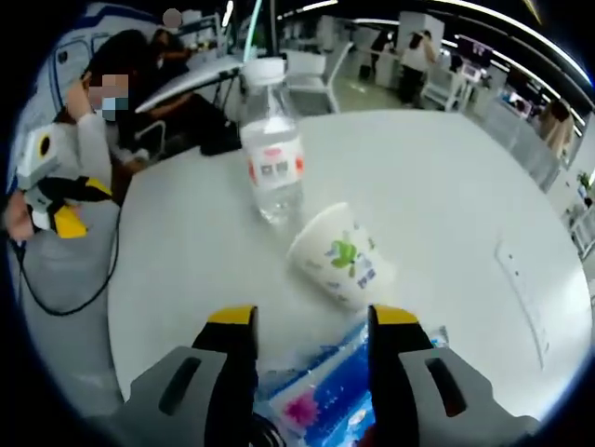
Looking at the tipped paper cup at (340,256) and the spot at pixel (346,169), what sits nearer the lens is the tipped paper cup at (340,256).
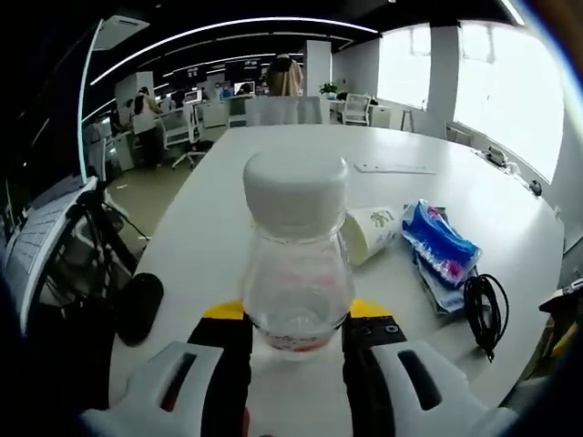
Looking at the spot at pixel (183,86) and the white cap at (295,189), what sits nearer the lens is the white cap at (295,189).
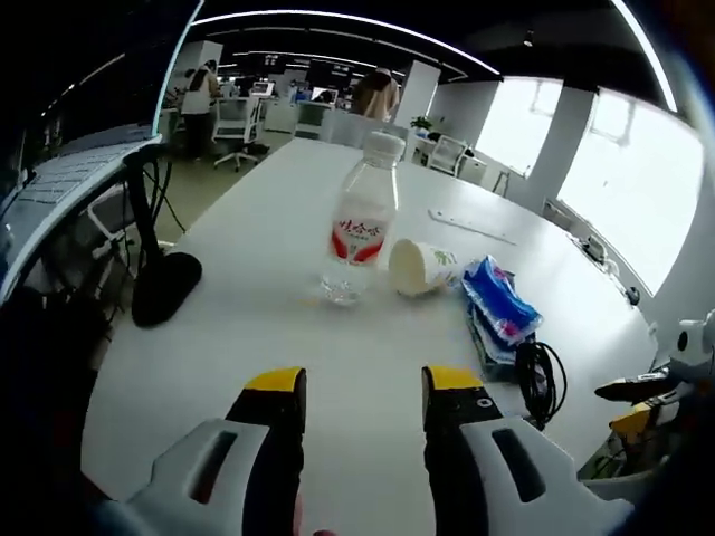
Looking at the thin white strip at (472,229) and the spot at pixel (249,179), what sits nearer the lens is the spot at pixel (249,179).
